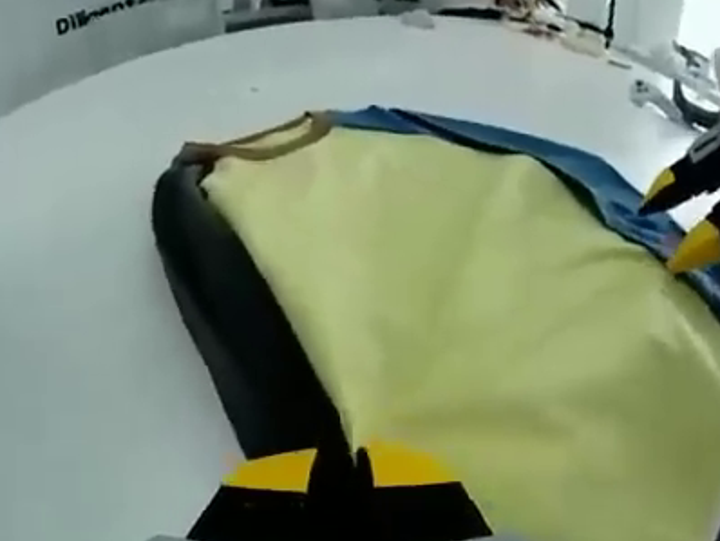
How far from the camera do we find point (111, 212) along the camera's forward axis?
0.820 feet

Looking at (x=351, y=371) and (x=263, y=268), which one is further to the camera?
(x=263, y=268)

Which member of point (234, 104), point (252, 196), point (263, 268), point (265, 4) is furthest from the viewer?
point (265, 4)

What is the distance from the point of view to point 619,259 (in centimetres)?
22.4

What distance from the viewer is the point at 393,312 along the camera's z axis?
18.2cm

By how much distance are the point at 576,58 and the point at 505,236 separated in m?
1.026

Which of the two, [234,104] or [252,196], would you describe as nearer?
[252,196]

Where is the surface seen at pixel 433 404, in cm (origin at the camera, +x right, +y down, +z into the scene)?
(3.1, 5.4, 14.9)

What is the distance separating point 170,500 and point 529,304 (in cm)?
19.4

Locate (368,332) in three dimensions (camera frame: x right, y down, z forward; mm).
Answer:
(4, 27, 166)

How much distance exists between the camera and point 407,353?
166mm

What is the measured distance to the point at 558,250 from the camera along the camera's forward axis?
0.744 feet

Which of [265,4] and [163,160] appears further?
[265,4]

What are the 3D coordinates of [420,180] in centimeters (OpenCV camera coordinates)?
(4.6, -6.7, 27.8)

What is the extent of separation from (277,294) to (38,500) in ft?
0.501

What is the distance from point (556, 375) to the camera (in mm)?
161

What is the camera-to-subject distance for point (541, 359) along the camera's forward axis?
16.8cm

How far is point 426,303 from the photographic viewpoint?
192 millimetres

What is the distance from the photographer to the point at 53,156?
34.2 cm

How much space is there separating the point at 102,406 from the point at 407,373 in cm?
14.2

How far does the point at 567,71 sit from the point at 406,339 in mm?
838

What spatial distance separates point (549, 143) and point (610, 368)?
248 mm

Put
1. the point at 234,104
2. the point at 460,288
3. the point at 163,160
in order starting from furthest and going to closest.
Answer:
the point at 234,104 → the point at 163,160 → the point at 460,288
